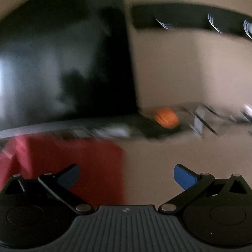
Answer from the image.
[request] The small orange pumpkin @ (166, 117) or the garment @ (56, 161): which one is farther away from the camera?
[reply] I'd go with the small orange pumpkin.
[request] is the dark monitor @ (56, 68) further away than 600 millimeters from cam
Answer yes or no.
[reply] No.
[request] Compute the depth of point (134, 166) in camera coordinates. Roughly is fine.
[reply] 34 centimeters.
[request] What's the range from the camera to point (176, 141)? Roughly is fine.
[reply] Depth: 39 centimeters.
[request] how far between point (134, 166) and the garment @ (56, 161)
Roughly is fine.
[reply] I'd say 19 centimeters.
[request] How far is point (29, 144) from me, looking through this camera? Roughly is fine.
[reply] The depth is 18 centimeters.
